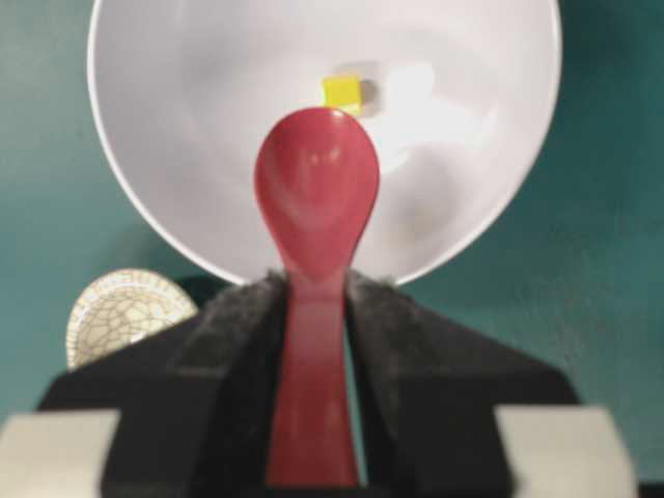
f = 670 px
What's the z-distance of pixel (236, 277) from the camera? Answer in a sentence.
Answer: The range from the camera to pixel (236, 277) is 8.9 inches.
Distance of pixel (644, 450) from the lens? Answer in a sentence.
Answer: The estimated depth of pixel (644, 450) from the camera is 11.0 inches.
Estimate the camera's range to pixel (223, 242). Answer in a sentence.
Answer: The depth of pixel (223, 242) is 9.3 inches.
